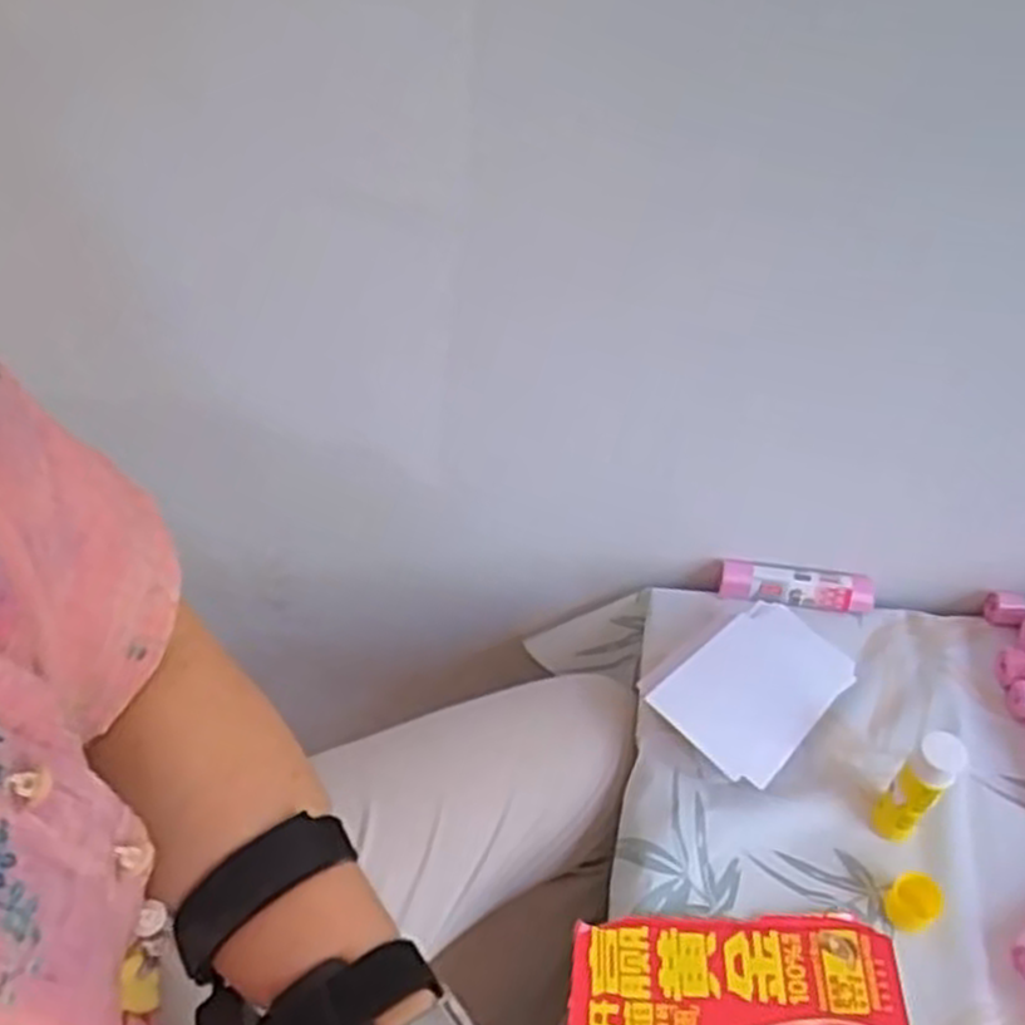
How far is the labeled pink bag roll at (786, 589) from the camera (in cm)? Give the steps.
Edge pixels: (719, 577), (874, 596)
Physical span ≈ 12.5 cm
Span in the image = √((874 − 719)² + (596 − 577)²) = 156 px
Focal length ≈ 960 px
Depth = focal length × physical span ÷ span in the image = 960 × 12.5 ÷ 156 = 76.9 cm
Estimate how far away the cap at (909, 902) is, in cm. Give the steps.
Edge pixels: (882, 901), (944, 901)
Physical span ≈ 3.9 cm
Span in the image = 944 − 882 = 62 px
Depth = focal length × physical span ÷ span in the image = 960 × 3.9 ÷ 62 = 60.4 cm
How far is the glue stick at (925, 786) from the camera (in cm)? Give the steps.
Edge pixels: (957, 737), (880, 837)
Physical span ≈ 8.1 cm
Span in the image = √((957 − 880)² + (837 − 737)²) = 126 px
Depth = focal length × physical span ÷ span in the image = 960 × 8.1 ÷ 126 = 61.7 cm
